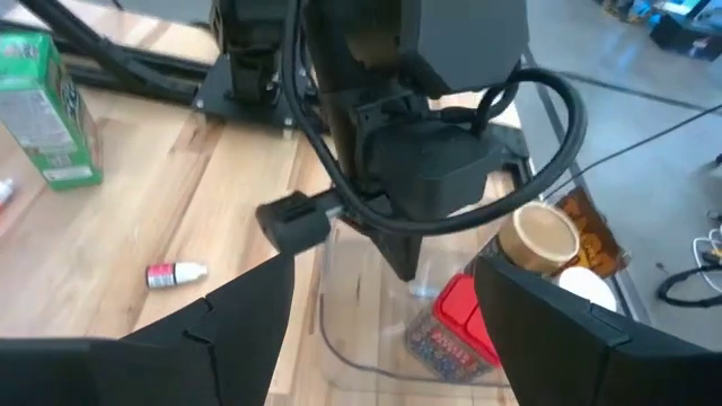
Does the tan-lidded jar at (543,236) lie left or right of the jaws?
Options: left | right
right
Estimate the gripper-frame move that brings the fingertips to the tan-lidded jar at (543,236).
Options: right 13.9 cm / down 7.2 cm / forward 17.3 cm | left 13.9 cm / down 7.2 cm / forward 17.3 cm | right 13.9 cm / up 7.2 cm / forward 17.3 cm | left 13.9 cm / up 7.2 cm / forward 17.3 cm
right 13.9 cm / down 7.2 cm / forward 17.3 cm
